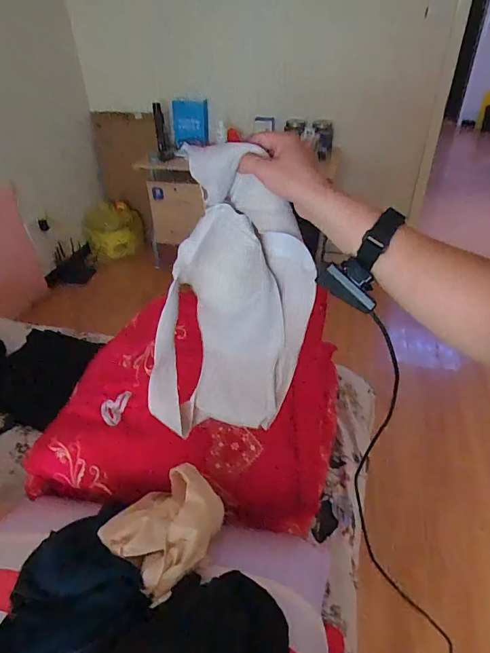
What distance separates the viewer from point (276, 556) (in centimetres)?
70.3

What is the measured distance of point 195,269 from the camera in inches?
23.85

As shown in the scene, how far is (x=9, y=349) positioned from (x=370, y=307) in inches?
56.85

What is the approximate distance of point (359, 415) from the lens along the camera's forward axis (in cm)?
123.2

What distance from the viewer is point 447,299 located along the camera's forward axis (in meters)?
0.392

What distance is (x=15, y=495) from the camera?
1.083m

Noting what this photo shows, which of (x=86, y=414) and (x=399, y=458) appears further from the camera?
(x=399, y=458)

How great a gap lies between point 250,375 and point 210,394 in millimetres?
71

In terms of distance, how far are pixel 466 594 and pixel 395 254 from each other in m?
1.415

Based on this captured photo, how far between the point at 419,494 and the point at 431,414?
30.5cm

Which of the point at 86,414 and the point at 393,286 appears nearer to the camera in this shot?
the point at 393,286

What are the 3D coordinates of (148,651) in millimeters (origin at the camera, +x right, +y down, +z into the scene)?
(-118, 400, 493)

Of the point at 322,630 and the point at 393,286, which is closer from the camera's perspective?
the point at 393,286

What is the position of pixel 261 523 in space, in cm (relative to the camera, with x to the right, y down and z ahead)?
(3.3, 39.3, 80.1)

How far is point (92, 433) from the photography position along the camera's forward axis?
80.6 cm

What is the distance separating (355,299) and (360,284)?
0.056 feet

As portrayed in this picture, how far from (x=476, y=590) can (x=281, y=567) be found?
1.042 m

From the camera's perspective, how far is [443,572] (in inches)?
53.04

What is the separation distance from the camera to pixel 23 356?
1502mm

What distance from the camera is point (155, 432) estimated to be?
79.4 centimetres

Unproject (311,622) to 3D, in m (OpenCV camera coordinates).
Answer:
(0.099, 0.439, 0.596)

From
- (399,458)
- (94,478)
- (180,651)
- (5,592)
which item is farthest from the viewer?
(399,458)

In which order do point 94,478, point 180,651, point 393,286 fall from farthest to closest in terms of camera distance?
point 94,478, point 180,651, point 393,286
